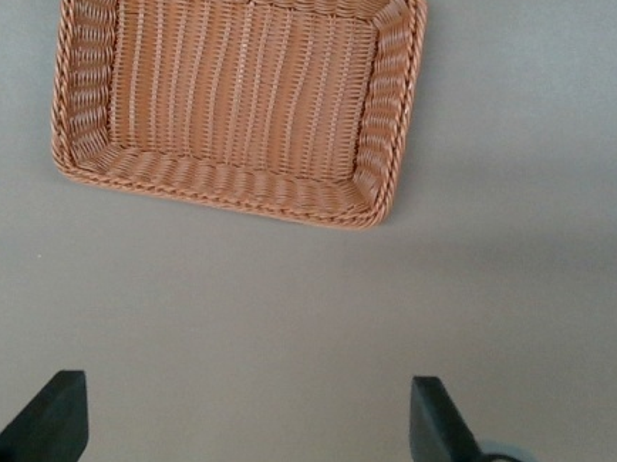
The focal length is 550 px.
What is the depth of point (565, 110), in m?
0.586
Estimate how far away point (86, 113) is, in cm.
56.9
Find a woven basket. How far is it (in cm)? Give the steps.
Location: (231, 77)
Opposite edges: (58, 47), (409, 109)
Apparent size = √((409 - 58)² + (109 - 47)²) = 356 px
True size ≈ 34.3 cm
Distance = focal length · true size / apparent size = 550 · 34.3 / 356 = 53.0 cm
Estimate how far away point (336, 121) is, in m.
0.591
